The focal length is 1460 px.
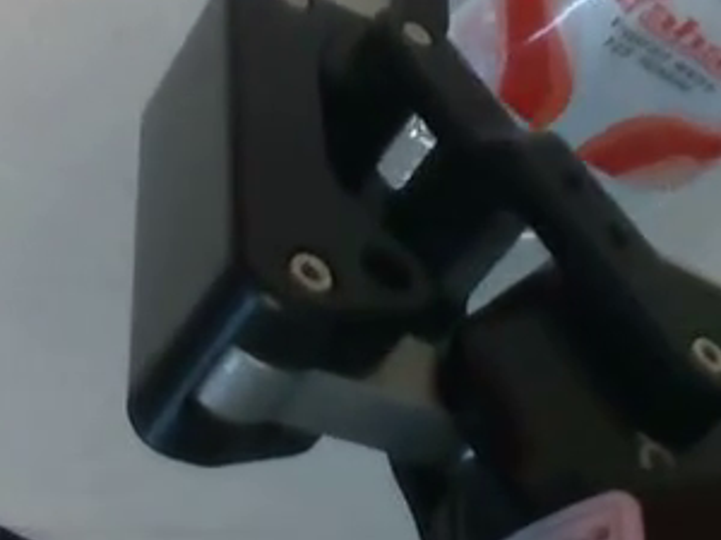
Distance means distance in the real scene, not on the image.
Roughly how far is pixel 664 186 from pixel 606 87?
0.099ft

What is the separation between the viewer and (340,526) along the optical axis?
591 millimetres

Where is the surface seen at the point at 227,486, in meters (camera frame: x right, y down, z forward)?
(-0.051, 0.083, 0.565)

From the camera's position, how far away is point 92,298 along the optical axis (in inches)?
17.82

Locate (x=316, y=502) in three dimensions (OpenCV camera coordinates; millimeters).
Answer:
(-17, 91, 572)

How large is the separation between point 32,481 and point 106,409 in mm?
79

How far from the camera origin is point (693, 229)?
38.7 cm

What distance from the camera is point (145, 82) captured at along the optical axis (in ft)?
1.18

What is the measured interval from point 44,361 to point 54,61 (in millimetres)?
158

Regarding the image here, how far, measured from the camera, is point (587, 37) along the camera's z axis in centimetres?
24.3

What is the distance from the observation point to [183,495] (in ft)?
1.90

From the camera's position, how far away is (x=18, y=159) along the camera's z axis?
0.39 m

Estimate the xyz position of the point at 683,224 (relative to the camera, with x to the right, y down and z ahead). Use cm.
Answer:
(8.6, -1.2, 38.6)

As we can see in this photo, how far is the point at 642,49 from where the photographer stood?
0.793ft

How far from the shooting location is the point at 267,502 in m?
0.58
